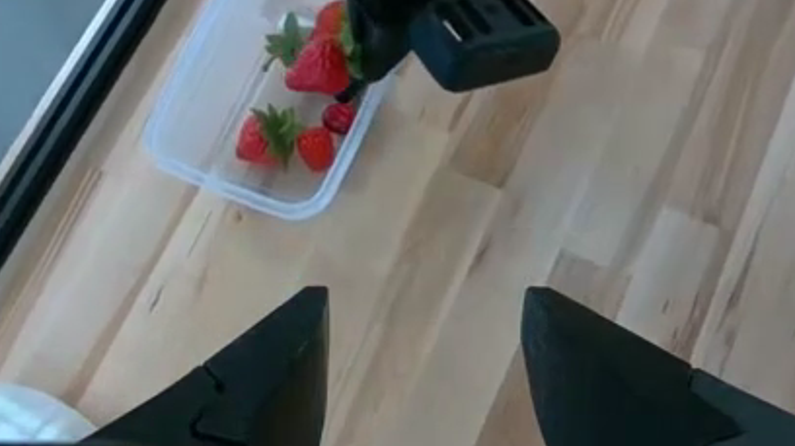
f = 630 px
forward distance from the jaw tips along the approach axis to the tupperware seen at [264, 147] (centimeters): 29.9
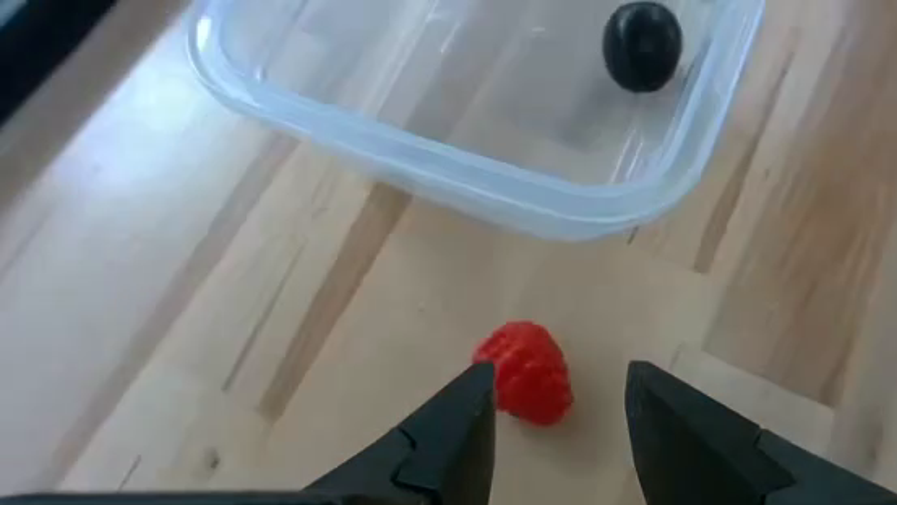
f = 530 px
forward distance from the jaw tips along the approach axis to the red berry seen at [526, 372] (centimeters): 1.9
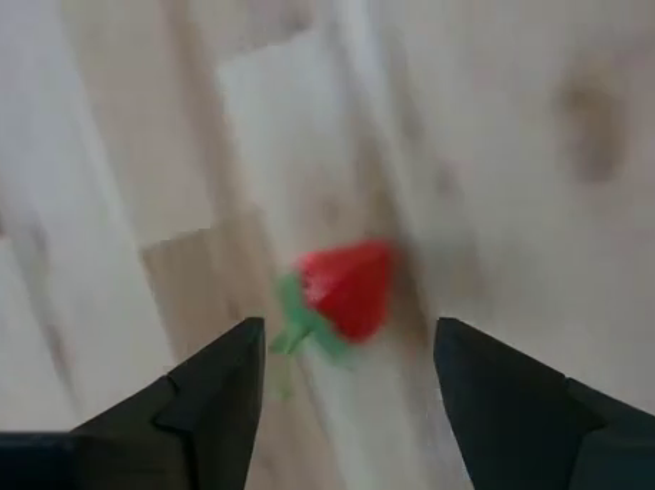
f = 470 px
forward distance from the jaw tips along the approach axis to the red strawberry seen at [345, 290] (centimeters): 3.4
